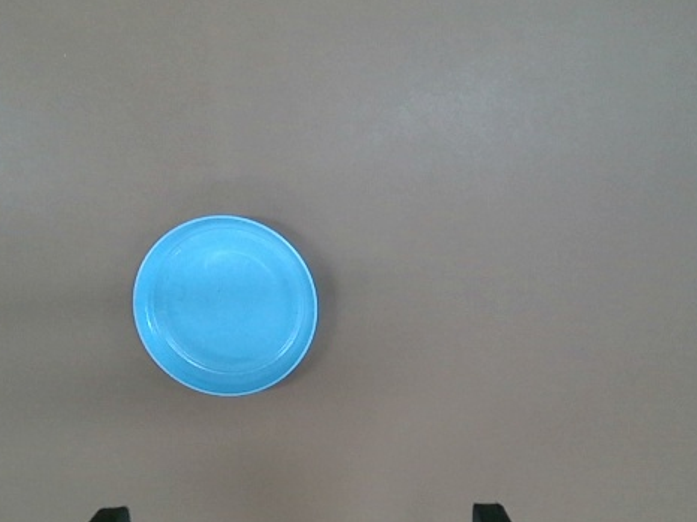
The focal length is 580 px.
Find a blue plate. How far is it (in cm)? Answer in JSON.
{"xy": [225, 293], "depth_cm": 63.7}
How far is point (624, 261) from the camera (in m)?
0.622
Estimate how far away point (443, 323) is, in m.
0.642
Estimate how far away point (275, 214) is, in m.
0.623
